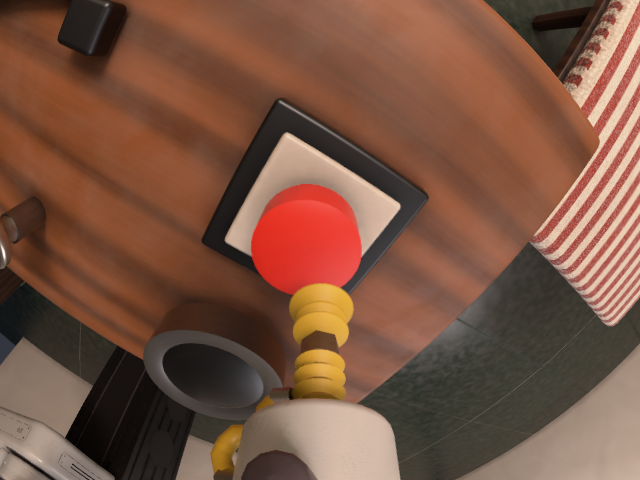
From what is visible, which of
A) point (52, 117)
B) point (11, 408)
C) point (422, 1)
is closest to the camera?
point (422, 1)

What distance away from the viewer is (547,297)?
48.29 inches

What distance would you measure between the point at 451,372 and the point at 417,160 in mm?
1595

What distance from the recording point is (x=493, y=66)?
14.6cm

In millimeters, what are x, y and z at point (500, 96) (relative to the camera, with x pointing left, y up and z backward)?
(-106, 85, -154)

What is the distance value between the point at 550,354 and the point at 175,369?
6.467 ft

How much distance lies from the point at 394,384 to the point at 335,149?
5.208 feet

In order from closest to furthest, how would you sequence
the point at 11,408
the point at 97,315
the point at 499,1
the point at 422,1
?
the point at 422,1, the point at 97,315, the point at 499,1, the point at 11,408

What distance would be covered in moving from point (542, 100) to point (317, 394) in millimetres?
204

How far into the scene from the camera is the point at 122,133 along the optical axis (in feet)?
0.55

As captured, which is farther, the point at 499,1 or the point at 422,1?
the point at 499,1

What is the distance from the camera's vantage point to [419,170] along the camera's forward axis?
17.8 centimetres

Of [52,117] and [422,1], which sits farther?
[52,117]

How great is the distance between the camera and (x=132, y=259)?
0.21 metres

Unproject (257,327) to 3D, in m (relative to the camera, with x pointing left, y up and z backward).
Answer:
(0.043, -0.060, -0.212)

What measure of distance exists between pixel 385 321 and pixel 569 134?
19.2 centimetres

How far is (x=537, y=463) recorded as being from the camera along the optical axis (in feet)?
5.70

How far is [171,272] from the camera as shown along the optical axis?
0.22 meters

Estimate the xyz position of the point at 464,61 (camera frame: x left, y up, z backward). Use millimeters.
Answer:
(-81, 100, -147)

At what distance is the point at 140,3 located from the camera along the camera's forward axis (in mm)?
130

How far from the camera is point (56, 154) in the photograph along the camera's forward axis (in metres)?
0.17

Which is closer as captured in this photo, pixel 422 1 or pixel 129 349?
pixel 422 1

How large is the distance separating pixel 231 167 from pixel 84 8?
0.452ft
